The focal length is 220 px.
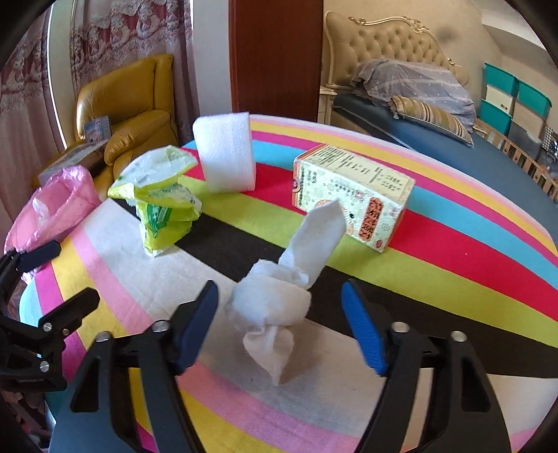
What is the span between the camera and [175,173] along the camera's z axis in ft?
0.54

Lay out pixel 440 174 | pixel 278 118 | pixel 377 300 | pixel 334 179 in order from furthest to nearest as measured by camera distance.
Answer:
pixel 278 118 → pixel 440 174 → pixel 334 179 → pixel 377 300

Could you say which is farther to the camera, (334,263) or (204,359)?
(334,263)

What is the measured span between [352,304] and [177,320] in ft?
0.27

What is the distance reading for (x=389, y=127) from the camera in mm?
1024

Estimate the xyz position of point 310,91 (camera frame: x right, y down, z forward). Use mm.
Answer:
(91, -429, 560)

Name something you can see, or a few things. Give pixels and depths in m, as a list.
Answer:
- twisted white tissue (276, 296): 0.102 m
- printed carton (352, 195): 0.156 m
- white foam block (225, 157): 0.192 m
- striped tablecloth (436, 279): 0.144 m
- bed (436, 139): 0.815 m

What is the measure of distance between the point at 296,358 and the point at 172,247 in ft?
0.45

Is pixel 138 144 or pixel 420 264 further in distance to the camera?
pixel 138 144

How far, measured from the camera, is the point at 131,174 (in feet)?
0.53

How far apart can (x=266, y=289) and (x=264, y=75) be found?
61.6 centimetres

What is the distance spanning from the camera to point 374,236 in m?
0.16

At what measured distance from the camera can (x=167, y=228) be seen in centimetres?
16.2

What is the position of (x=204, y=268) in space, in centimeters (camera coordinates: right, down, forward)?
(-5.9, 2.9, 15.9)

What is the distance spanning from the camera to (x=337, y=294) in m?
0.14

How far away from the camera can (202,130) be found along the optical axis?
0.17m

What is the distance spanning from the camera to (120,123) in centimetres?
98.0

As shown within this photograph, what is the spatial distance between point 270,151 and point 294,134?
0.259ft
